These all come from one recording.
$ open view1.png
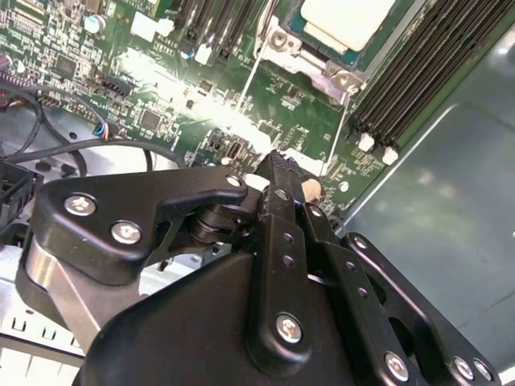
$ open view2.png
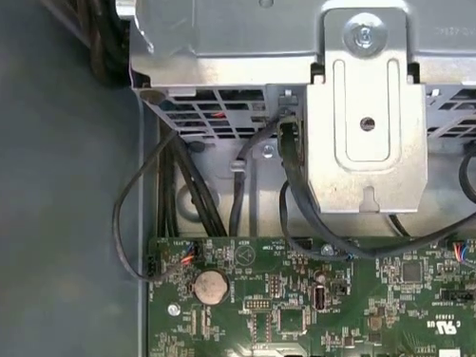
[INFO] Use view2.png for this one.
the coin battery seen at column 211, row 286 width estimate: 0.02 meters
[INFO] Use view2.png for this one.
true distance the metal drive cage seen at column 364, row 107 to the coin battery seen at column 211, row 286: 0.13 meters
